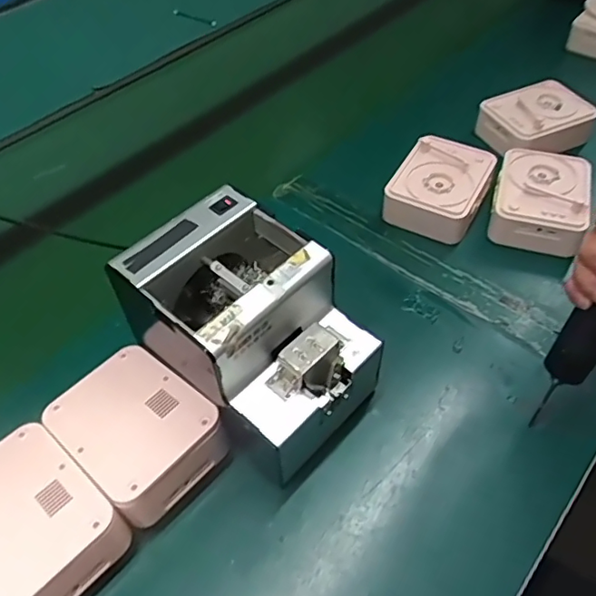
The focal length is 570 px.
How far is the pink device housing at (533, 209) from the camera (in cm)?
65.1
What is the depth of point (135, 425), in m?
0.44
